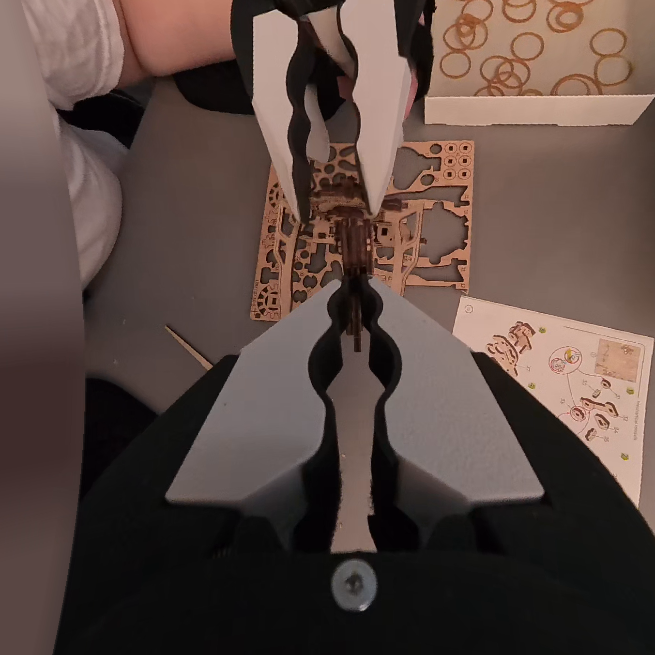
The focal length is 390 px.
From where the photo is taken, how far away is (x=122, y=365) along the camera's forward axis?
1.203 feet

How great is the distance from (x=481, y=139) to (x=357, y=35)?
19.6cm

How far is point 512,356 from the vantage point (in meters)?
0.286

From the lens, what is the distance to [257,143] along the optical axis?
36.9cm

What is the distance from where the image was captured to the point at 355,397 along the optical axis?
0.312 meters

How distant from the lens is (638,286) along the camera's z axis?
27.1 cm

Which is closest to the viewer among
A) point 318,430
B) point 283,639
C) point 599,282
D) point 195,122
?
point 283,639

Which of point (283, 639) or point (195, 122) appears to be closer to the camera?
point (283, 639)

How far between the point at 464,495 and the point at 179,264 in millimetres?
353

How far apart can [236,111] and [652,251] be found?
0.378 m

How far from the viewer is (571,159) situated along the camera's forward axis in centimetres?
29.6

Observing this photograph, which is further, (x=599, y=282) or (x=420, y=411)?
(x=599, y=282)

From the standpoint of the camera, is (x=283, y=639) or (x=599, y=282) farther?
(x=599, y=282)

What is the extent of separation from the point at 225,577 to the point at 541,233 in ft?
1.056

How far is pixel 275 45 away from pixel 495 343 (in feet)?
0.782

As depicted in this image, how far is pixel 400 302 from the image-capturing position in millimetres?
114

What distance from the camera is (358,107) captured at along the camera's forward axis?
0.541 ft

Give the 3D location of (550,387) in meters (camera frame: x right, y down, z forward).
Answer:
(0.166, 0.044, 0.275)

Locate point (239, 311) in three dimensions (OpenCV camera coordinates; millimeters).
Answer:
(-73, -14, 347)

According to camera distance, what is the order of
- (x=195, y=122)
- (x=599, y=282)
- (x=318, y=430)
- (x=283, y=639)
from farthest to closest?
(x=195, y=122)
(x=599, y=282)
(x=318, y=430)
(x=283, y=639)

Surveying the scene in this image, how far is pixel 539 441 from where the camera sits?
7.1cm

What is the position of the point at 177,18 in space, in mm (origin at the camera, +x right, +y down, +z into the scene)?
(-123, -260, 331)

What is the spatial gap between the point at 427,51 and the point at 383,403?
0.602 feet
